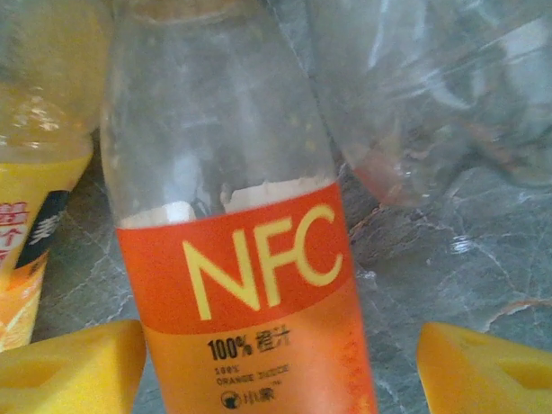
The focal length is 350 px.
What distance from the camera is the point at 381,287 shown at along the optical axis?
0.127 meters

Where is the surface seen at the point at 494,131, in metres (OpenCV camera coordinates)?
(0.068, -0.024, 0.108)

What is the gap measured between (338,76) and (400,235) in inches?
2.24

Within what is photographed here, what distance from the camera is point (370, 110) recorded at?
11.2 centimetres

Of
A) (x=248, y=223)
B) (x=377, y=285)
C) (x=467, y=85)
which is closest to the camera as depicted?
(x=248, y=223)

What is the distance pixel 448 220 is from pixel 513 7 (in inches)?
2.58

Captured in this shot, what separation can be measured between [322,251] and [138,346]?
0.054 metres

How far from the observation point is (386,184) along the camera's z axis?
11.7cm

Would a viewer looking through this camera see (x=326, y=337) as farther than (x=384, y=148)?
No

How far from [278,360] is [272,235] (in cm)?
2.6

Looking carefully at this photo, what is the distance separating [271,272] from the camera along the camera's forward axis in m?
0.074

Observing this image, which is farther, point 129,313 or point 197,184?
point 129,313

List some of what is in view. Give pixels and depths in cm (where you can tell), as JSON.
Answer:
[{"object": "NFC bottle", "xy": [251, 290], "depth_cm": 7.2}, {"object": "clear bottle", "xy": [439, 82]}]

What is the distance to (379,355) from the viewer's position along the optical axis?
5.28 inches

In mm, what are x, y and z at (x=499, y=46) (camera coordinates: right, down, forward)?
(66, -48, 102)

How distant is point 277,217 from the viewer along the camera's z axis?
0.243ft

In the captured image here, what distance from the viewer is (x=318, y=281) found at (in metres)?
0.078

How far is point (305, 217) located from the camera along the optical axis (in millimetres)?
77
